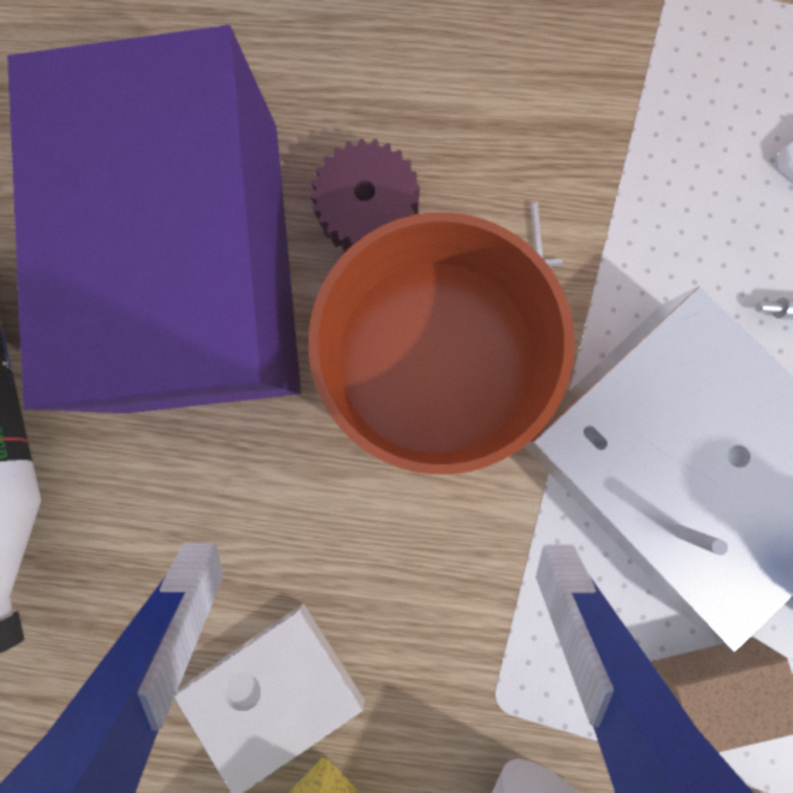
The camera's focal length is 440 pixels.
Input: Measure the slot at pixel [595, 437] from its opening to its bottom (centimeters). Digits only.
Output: 1.0
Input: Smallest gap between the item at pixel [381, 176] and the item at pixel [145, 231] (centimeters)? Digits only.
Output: 1.8
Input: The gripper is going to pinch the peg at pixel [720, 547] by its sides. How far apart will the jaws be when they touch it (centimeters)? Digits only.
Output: 0.6
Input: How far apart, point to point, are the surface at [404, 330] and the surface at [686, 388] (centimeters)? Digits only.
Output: 13.3
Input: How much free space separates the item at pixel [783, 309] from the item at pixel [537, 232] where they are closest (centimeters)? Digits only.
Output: 9.9
